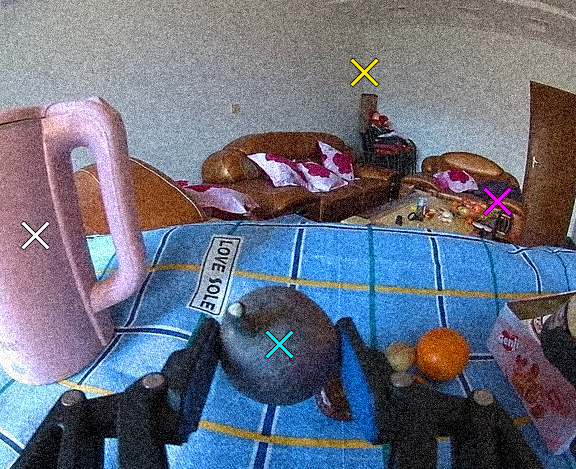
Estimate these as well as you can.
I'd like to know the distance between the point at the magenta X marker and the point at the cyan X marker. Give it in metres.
Around 3.35 m, point to point.
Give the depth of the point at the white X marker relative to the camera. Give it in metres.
0.14 m from the camera.
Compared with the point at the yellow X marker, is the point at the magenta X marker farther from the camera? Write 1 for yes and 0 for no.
0
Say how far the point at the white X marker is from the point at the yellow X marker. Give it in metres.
Around 4.79 m.
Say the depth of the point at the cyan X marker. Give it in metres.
Estimated at 0.09 m.
